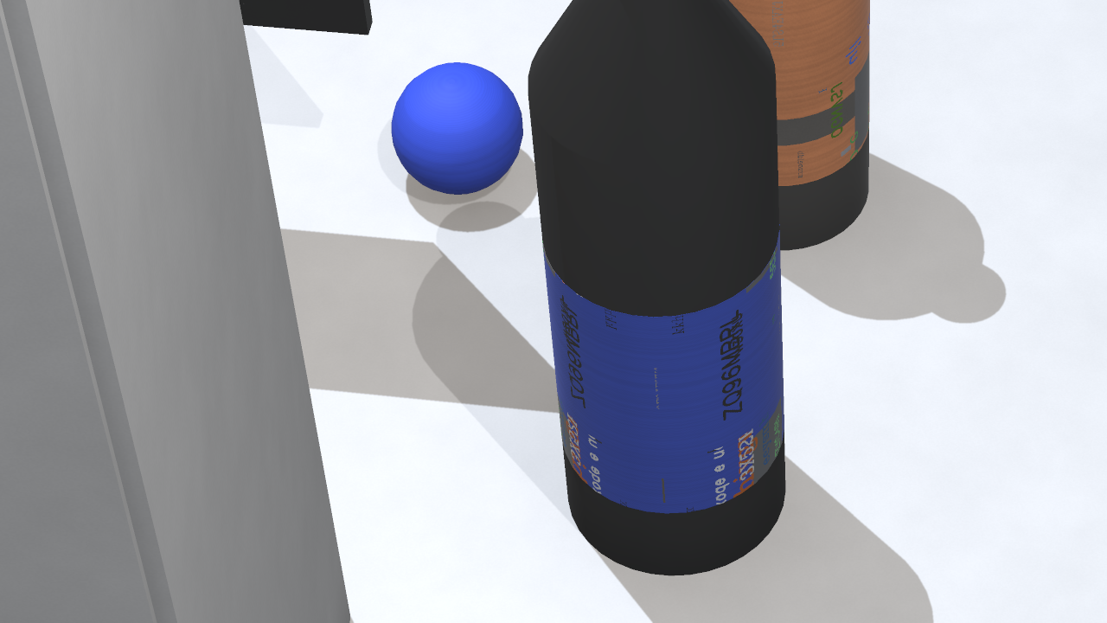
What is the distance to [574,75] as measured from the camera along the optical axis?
3.963 feet

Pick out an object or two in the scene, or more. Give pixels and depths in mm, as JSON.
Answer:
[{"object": "ball", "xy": [457, 128], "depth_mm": 1484}]

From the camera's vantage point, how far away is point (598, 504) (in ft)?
4.481

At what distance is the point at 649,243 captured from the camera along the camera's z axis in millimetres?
1235

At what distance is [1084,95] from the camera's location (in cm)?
154.1

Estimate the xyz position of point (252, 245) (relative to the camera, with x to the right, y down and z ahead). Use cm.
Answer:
(-9.8, -2.2, 114.1)

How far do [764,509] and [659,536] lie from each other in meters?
0.045

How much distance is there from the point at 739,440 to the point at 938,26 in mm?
319

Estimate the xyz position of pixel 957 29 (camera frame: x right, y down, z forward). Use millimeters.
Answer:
(182, -127, 1573)

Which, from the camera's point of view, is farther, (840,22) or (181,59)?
(840,22)

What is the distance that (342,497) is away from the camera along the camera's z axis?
1.418 metres

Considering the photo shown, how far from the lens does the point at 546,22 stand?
5.228ft

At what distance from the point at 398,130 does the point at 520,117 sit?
5.3 cm

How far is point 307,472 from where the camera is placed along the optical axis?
1.261m

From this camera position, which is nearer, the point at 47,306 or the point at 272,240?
the point at 47,306

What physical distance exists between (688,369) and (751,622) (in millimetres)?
128

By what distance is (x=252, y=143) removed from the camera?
1.150 m

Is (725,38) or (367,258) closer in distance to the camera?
(725,38)
